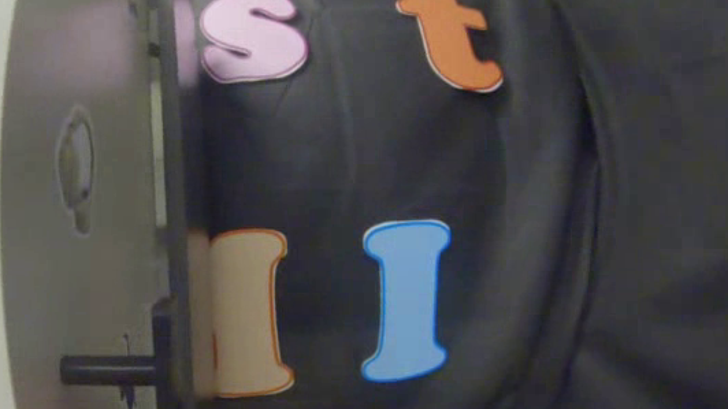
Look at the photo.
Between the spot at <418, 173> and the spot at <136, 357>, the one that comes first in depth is the spot at <136, 357>.
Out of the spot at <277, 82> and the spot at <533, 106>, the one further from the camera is the spot at <533, 106>.
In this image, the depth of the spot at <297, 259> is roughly 69cm.
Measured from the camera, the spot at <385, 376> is 72cm away.
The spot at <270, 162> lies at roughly 69cm from the camera.
